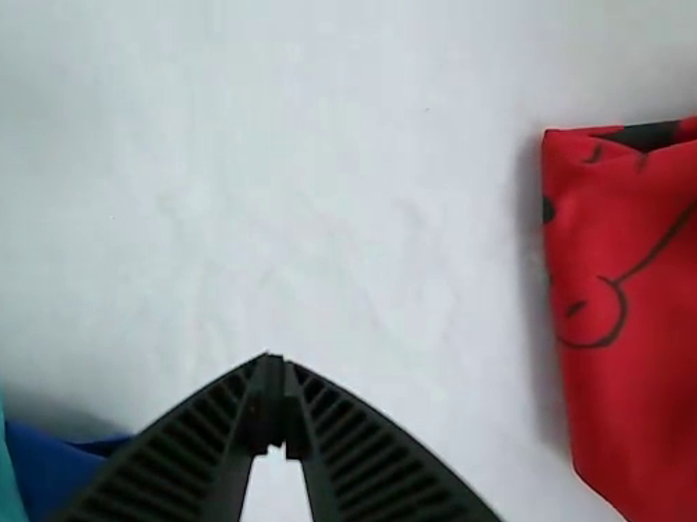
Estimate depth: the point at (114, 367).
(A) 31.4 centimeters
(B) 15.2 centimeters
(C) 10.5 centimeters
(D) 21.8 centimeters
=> (D)
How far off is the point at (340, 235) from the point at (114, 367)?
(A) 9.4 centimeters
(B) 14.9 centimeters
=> (A)
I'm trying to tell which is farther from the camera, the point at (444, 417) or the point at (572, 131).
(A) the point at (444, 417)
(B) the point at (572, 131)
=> (A)
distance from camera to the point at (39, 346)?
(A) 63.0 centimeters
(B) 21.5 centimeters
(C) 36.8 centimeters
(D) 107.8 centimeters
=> (B)
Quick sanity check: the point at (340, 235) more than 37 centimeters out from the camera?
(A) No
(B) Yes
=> (A)
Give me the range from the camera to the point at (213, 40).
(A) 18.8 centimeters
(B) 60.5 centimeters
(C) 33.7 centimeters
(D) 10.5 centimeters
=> (A)
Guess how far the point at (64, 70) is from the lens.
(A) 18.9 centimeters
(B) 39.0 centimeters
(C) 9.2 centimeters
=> (A)
